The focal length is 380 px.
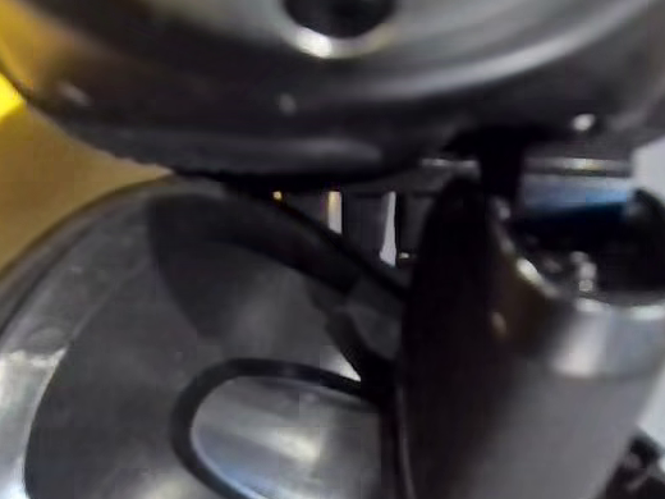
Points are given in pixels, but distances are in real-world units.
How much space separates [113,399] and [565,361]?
98 mm

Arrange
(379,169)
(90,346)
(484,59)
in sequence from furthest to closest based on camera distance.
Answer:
(90,346)
(379,169)
(484,59)

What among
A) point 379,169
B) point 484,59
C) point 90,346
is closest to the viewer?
point 484,59

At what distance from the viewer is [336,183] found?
0.08 metres

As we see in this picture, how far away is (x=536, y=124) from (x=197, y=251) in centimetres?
7.9

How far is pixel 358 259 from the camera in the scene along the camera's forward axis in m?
0.09

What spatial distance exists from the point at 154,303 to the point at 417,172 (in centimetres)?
7.1

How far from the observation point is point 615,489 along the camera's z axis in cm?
10.4

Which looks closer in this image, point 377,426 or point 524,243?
point 524,243

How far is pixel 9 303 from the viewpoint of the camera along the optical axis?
0.09 metres

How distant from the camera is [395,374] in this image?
0.254ft

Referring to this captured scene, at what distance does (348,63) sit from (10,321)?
0.302 feet

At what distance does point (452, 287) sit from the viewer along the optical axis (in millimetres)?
58

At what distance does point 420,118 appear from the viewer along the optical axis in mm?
52

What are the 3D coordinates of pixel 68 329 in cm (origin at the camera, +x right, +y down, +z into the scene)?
(-6.4, 1.9, 9.2)

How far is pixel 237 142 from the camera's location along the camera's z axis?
0.06 meters

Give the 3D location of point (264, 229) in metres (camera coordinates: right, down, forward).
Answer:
(-0.017, -0.005, 0.097)

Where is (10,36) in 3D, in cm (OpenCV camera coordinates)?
(-4.3, -2.9, 5.2)

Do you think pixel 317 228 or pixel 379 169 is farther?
pixel 317 228

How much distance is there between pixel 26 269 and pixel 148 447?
5.2cm

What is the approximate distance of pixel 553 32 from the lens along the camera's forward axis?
0.146 feet

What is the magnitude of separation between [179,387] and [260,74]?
0.08 metres

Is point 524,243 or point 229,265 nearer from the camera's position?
point 524,243
